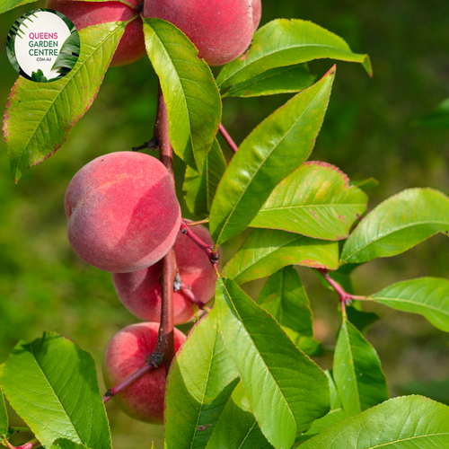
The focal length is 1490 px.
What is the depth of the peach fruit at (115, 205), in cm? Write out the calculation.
Edge pixels: (122, 151), (122, 272)
Real size ≈ 6.4 cm
Size in the image = 272 − 151 = 121 px
Distance = focal length × real size ÷ size in the image = 1490 × 6.4 ÷ 121 = 78.8 cm
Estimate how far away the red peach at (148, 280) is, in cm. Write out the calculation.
Edge pixels: (121, 302), (213, 244)
Real size ≈ 6.3 cm
Size in the image = √((213 − 121)² + (302 − 244)²) = 109 px
Distance = focal length × real size ÷ size in the image = 1490 × 6.3 ÷ 109 = 86.1 cm
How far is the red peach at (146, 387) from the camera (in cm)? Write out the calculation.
Edge pixels: (157, 322), (131, 417)
Real size ≈ 5.6 cm
Size in the image = √((157 − 131)² + (417 − 322)²) = 98 px
Distance = focal length × real size ÷ size in the image = 1490 × 5.6 ÷ 98 = 85.1 cm
